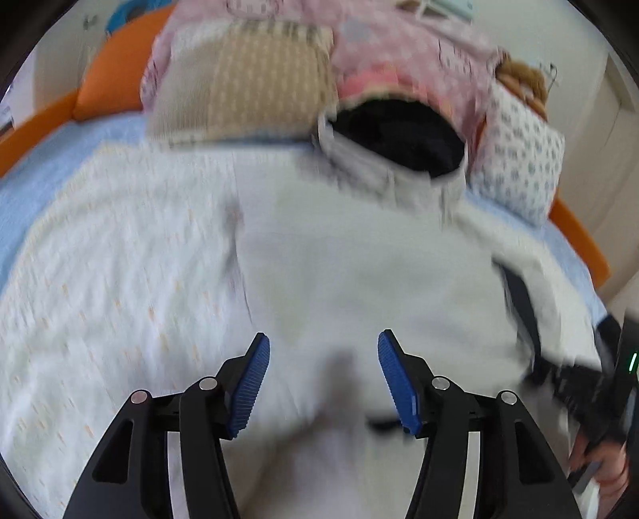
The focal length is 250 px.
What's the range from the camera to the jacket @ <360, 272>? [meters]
0.162
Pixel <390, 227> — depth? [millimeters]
201
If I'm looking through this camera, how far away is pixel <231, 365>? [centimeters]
8.4
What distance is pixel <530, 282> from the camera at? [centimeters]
27.8
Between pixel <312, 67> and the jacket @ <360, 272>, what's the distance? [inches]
17.7
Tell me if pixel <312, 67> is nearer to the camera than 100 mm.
No.
